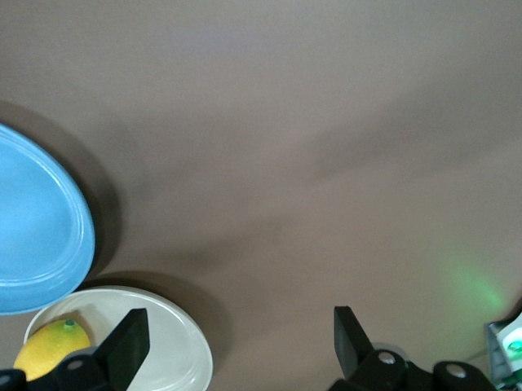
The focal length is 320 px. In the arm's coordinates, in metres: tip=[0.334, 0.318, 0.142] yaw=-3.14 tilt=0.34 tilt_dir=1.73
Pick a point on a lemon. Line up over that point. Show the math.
Lemon: pixel (62, 337)
Going straight down, the gripper lands at: (240, 196)
Gap right in the picture ~ -0.181 m
Gap up in the picture ~ -0.135 m
Picture right, in the arm's axes = (cos(yaw), sin(yaw)) = (cos(-3.14), sin(-3.14)) = (-1.000, -0.002)
Picture up, in the arm's axes = (-sin(yaw), cos(yaw)) = (0.002, -1.000)
Move = gap right * picture right + gap up * picture up = -0.181 * (-1.000, -0.002) + (-0.135) * (0.002, -1.000) = (0.181, 0.135) m
Target = tip + move = (0.334, 0.318) + (0.181, 0.135) = (0.515, 0.453) m
Distance to move = sqrt(0.181**2 + 0.135**2) = 0.226 m
Lined up before the move (within 0.02 m)? 0.226 >= 0.02, so no
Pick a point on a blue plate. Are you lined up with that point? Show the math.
Blue plate: pixel (46, 220)
Going straight down, the gripper lands at: (240, 196)
Gap right in the picture ~ -0.169 m
Gap up in the picture ~ -0.011 m
Picture right, in the arm's axes = (cos(yaw), sin(yaw)) = (cos(-3.14), sin(-3.14)) = (-1.000, -0.002)
Picture up, in the arm's axes = (-sin(yaw), cos(yaw)) = (0.002, -1.000)
Move = gap right * picture right + gap up * picture up = -0.169 * (-1.000, -0.002) + (-0.011) * (0.002, -1.000) = (0.169, 0.011) m
Target = tip + move = (0.334, 0.318) + (0.169, 0.011) = (0.503, 0.329) m
Distance to move = sqrt(0.169**2 + 0.011**2) = 0.169 m
Lined up (within 0.02 m)? 0.169 >= 0.02, so no
